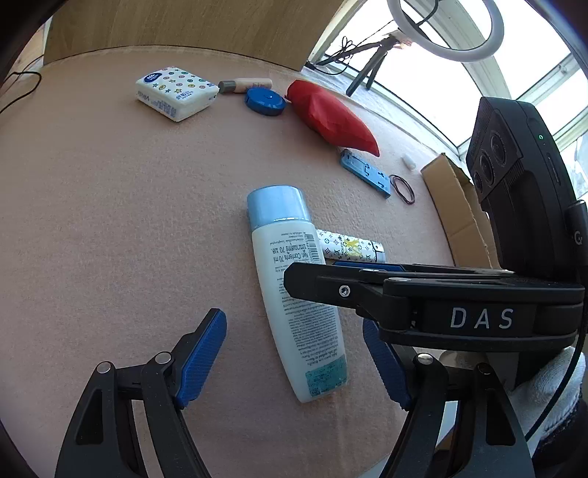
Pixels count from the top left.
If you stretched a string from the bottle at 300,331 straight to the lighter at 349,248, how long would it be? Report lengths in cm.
Roughly 8.6 centimetres
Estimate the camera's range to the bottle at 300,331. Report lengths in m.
Roughly 0.122 metres
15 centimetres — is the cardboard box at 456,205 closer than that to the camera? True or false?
False
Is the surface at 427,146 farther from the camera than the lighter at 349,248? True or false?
True
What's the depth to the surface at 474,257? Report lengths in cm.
Roughly 26.4 centimetres
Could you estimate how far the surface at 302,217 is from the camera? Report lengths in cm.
Roughly 14.5 centimetres
